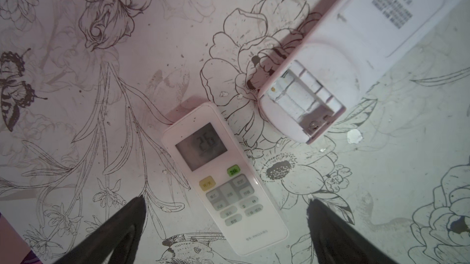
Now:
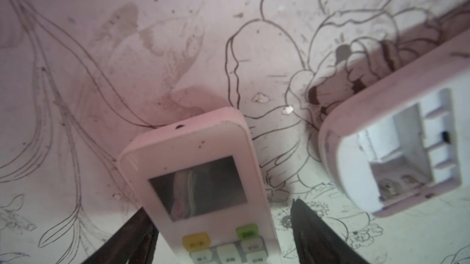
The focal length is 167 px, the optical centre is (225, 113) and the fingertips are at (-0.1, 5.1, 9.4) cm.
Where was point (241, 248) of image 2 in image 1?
[234, 184]
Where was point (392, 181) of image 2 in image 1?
[317, 121]
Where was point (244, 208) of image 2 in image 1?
[227, 154]
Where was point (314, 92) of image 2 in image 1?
[249, 83]
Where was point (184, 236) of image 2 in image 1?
[199, 180]
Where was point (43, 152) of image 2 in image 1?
[129, 150]
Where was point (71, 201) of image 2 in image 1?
[142, 180]
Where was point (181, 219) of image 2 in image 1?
[196, 169]
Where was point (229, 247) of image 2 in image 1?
[226, 185]
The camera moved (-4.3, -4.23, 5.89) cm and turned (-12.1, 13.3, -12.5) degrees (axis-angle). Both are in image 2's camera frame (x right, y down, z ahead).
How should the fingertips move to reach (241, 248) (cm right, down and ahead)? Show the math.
In image 1: (234, 184)
Lens distortion: small
Without the rotation = (234, 184) rotated by (12.1, -13.3, 12.5) degrees = (184, 143)
Shift in y = 143 - 248 = -105 px
Pixels from centre = 143 - 113 = 30 px
Depth = (focal length * move down - pixels from centre * move ahead) / shift = (167 * (-4.23) - 30 * 5.89) / (-105) = (-706.41 - 176.7) / (-105) = -883.11 / (-105) = 8.4 cm
Right of the camera ~ 0.9 cm
Down from the camera ~ 6.4 cm
Offset = (right, down, depth) - fingertips = (0.9, 6.4, 8.4) - (-0.1, 5.1, 9.4) = (1.0, 1.3, -1.0) cm
Between the fingers? yes
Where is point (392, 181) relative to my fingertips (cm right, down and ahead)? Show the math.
In image 1: (317, 121)
Lens distortion: small
Without the rotation = (317, 121) rotated by (12.1, -13.3, 12.5) degrees = (272, 101)
Shift in x = 272 - 392 = -120 px
Pixels from centre = 272 - 225 = 47 px
Depth = (focal length * move right - pixels from centre * move ahead) / shift = (167 * (-4.3) - 47 * 5.89) / (-120) = (-718.1 - 276.83) / (-120) = -994.93 / (-120) = 8.3 cm
Right of the camera ~ 8.3 cm
Down from the camera ~ 3.2 cm
Offset = (right, down, depth) - fingertips = (8.3, 3.2, 8.3) - (-0.1, 5.1, 9.4) = (8.4, -1.9, -1.1) cm
Between the fingers? no
